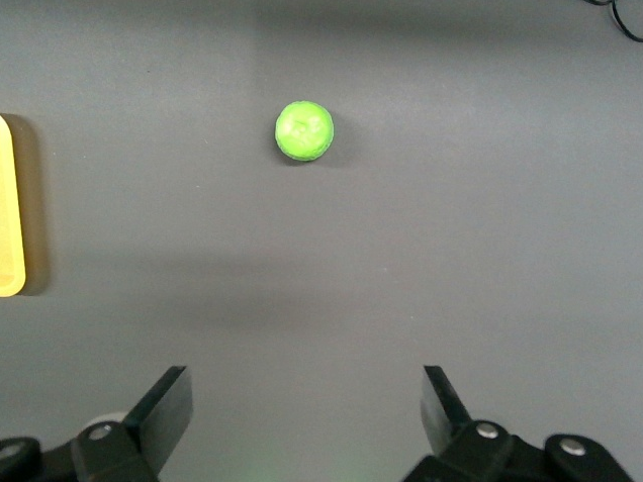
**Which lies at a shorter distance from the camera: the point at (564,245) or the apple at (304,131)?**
the apple at (304,131)

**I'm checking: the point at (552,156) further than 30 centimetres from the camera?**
yes

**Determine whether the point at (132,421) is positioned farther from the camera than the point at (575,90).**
no

